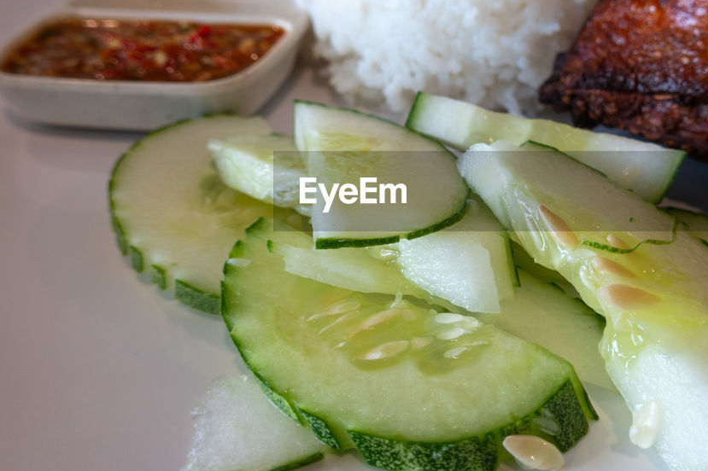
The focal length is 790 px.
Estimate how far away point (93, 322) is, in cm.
15.2
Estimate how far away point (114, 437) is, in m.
0.13
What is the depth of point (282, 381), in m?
0.13
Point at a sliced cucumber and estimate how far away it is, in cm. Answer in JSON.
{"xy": [393, 370], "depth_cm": 12.8}
